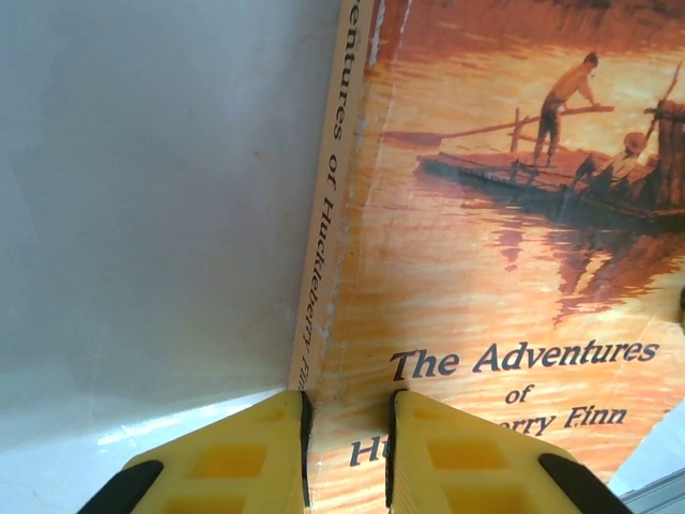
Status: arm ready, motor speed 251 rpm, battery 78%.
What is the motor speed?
The motor speed is 251 rpm.
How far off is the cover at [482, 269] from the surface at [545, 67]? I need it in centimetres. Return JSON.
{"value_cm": 3.4}
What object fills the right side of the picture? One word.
Book
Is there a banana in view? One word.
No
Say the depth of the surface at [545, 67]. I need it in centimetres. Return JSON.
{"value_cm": 6.0}
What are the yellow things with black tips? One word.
Gripper
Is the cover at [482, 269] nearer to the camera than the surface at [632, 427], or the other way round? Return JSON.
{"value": "cover at [482, 269]"}
